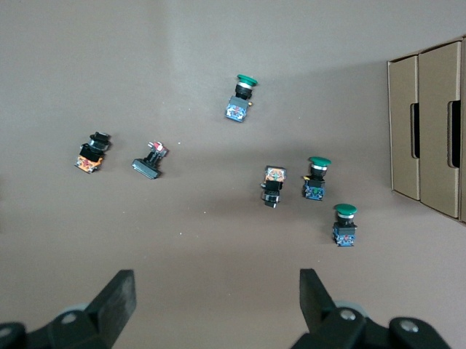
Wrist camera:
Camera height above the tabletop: 54 centimetres
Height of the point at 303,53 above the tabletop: 0 centimetres
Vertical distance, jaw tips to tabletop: 39 centimetres
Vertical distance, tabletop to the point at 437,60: 13 centimetres
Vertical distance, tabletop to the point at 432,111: 12 centimetres
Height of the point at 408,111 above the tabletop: 6 centimetres
